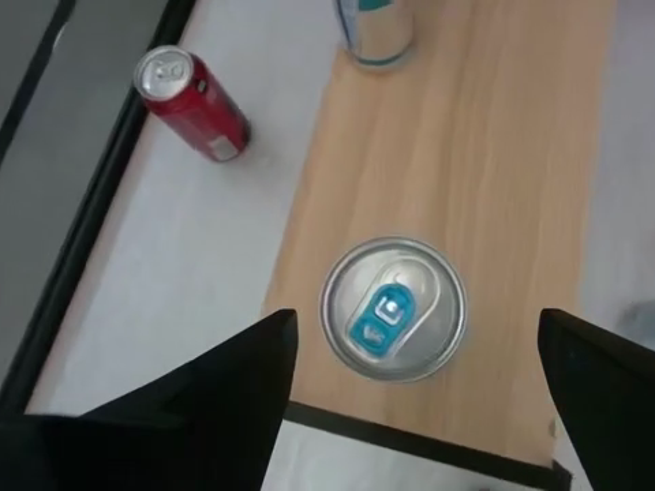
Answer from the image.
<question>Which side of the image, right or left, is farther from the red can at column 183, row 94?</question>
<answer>Right.</answer>
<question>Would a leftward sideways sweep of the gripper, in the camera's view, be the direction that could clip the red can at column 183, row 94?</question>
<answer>Yes.</answer>
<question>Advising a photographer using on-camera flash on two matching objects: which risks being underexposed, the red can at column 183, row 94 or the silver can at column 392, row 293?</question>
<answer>The red can.</answer>
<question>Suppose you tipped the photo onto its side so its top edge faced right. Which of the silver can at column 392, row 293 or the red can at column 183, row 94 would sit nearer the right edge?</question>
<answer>The red can.</answer>
